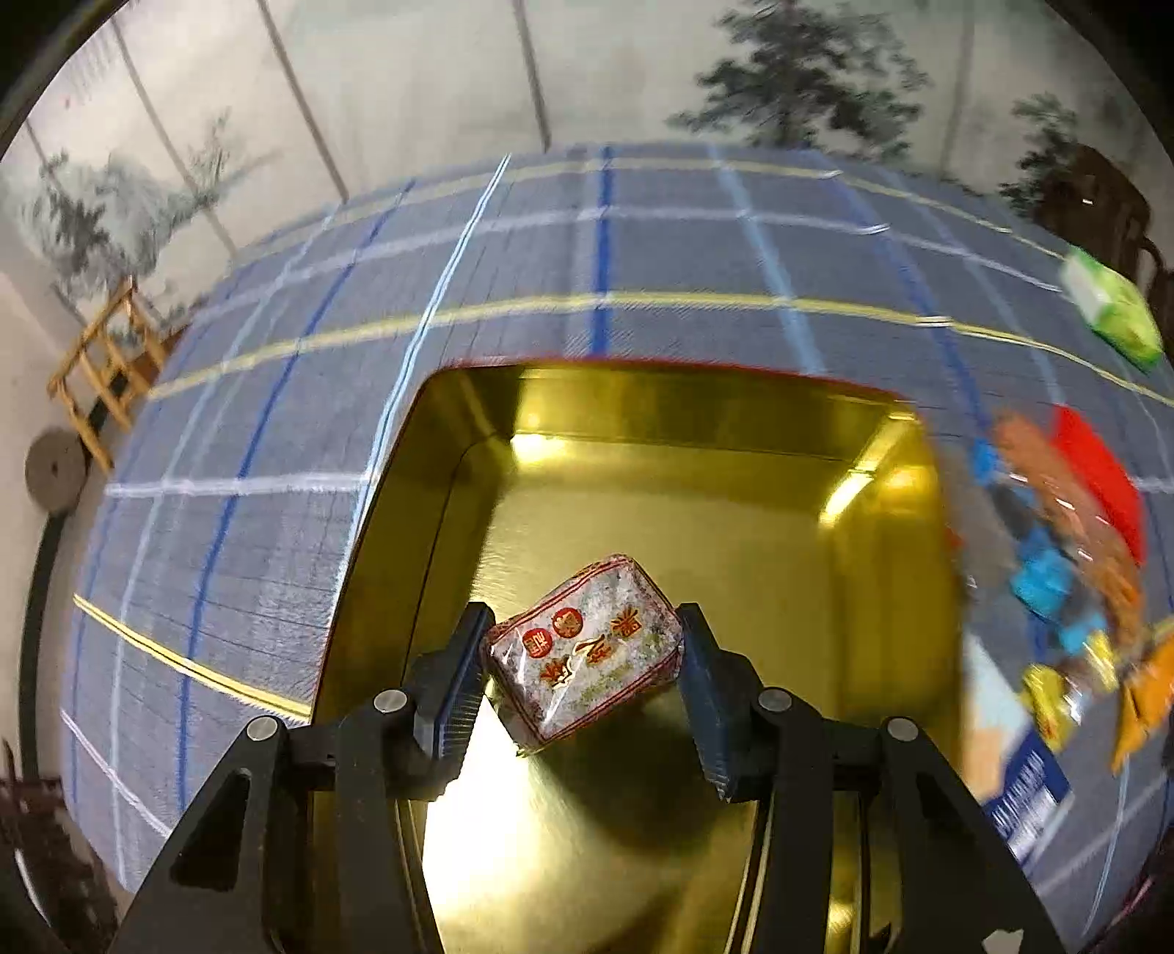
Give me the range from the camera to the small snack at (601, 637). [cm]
10.7 cm

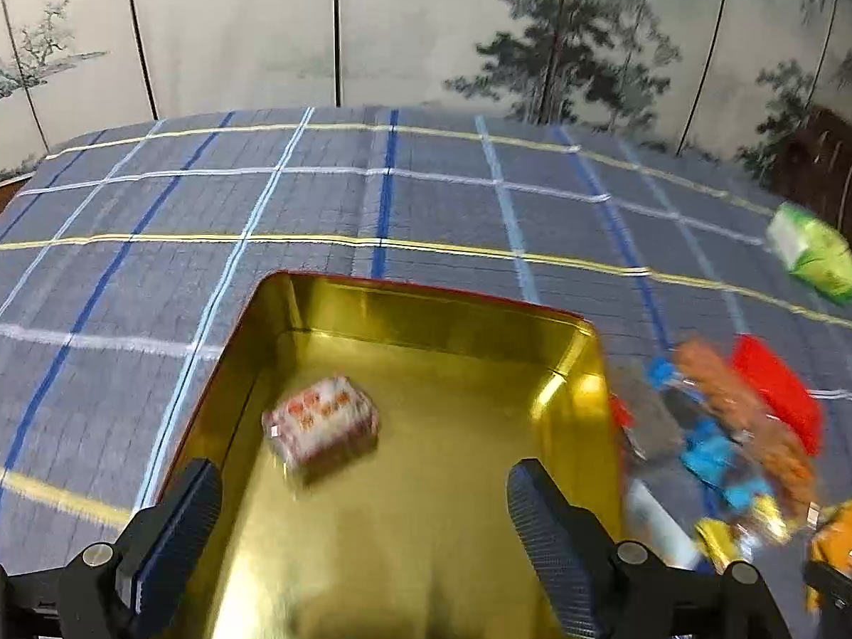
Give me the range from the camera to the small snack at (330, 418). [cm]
19.5 cm

